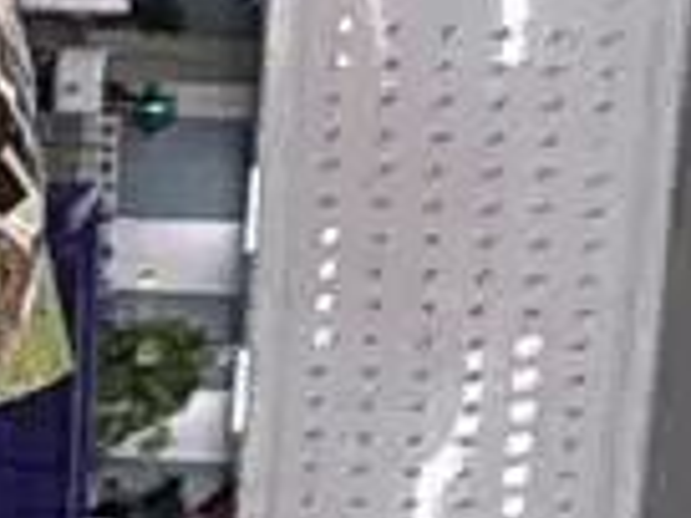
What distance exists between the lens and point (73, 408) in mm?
1329

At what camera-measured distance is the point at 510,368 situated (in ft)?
1.828

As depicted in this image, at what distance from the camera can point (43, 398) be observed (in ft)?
4.349

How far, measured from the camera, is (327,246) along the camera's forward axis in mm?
531

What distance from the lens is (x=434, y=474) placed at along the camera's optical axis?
1.856 ft

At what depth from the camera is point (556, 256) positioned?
1.800 ft

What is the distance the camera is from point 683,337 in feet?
10.679

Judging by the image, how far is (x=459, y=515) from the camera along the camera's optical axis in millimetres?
574

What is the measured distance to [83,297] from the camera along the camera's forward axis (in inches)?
53.44

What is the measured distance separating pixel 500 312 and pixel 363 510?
120 millimetres

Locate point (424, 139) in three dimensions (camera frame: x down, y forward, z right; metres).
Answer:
(-0.055, 0.528, 0.033)

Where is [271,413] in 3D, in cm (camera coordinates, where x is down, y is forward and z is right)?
(7.6, 54.2, -3.8)

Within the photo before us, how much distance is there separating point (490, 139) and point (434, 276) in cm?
6.9

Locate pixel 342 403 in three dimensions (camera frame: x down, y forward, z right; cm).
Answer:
(7.1, 54.7, -0.4)
